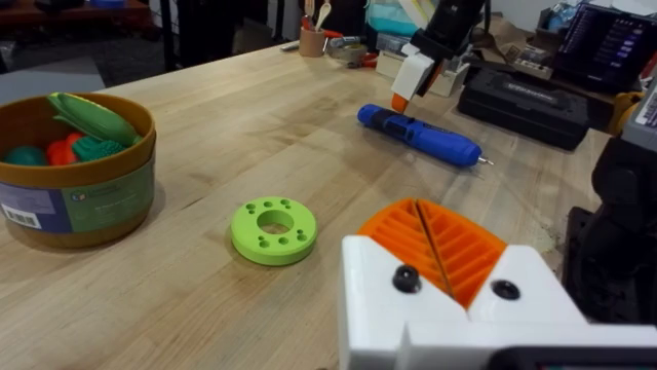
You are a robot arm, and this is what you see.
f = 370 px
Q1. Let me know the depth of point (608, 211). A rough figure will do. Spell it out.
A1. thirty-eight centimetres

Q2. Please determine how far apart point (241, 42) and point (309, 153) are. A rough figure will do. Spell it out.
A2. one hundred eighty-two centimetres

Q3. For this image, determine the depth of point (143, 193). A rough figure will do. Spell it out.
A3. thirty-three centimetres

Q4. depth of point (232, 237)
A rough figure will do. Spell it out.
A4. thirty-four centimetres

